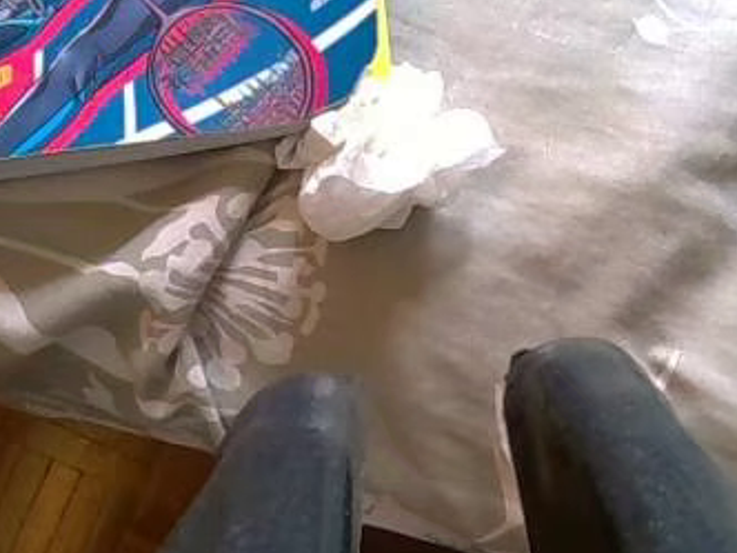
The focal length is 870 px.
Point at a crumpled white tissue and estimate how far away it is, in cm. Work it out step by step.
Location: (385, 154)
Opposite edges: (305, 215), (446, 108)
Apparent size = sqrt((446 - 305)**2 + (215 - 108)**2) = 177 px
Actual size ~ 4.4 cm
Distance = focal length * actual size / apparent size = 870 * 4.4 / 177 = 21.6 cm
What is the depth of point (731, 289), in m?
0.202
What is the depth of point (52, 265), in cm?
21.6
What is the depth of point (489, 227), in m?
0.211
